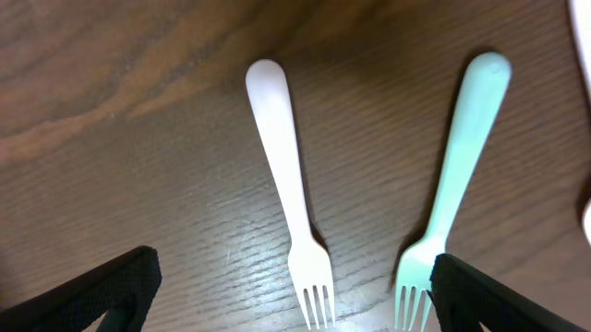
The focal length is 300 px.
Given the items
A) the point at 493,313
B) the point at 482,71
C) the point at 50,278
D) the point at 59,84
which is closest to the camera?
the point at 493,313

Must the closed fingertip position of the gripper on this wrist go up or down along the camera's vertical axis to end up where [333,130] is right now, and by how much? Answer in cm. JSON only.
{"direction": "up", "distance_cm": 5.5}

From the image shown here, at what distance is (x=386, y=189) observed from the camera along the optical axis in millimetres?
177

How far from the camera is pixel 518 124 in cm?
16.4

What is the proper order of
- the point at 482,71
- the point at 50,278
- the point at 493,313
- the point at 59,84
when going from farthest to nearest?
the point at 50,278 → the point at 59,84 → the point at 482,71 → the point at 493,313

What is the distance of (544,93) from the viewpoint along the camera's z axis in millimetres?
160

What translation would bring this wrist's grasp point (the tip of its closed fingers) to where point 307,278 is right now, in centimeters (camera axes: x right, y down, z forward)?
(0.9, 3.7, 9.4)

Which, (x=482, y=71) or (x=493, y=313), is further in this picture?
(x=482, y=71)

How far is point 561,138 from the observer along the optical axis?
0.537 feet

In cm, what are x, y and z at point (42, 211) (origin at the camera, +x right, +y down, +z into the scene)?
(-16.6, 3.1, 19.7)

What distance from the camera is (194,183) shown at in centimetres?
18.5

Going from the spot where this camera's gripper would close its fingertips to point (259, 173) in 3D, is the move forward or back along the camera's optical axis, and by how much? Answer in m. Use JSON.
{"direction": "forward", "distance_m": 0.086}

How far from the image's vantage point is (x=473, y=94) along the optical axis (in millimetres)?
157

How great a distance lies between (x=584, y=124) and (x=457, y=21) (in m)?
0.089

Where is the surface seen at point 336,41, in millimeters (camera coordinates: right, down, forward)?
(24, -68, 164)

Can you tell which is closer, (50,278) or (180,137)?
(180,137)

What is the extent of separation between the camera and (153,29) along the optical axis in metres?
0.169

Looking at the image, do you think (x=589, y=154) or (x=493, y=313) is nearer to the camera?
(x=493, y=313)

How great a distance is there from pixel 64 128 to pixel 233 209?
0.117 metres

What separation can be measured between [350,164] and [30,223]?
215mm

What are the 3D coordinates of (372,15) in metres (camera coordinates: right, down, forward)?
(0.043, -0.080, 0.160)

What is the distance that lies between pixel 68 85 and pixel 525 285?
0.994 ft

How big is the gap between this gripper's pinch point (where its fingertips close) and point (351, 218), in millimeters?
94

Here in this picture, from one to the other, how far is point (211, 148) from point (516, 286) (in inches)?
8.02

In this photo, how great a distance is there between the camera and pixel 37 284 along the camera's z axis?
207 millimetres

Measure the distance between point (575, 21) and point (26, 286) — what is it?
14.62 inches

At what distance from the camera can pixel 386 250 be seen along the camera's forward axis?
184 millimetres
